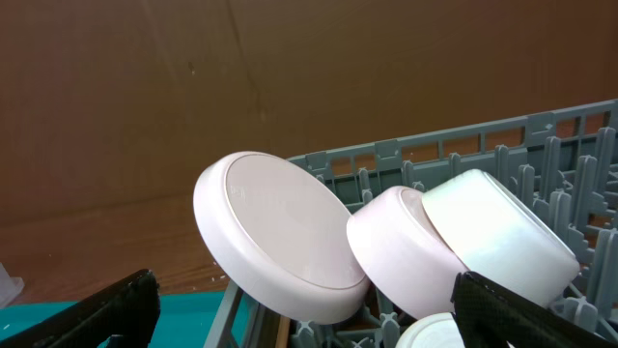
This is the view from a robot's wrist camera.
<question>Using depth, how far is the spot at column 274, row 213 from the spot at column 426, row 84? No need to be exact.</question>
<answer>43cm</answer>
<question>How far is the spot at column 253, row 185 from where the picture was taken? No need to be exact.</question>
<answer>27cm</answer>
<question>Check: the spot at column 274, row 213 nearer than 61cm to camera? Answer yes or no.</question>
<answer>Yes</answer>
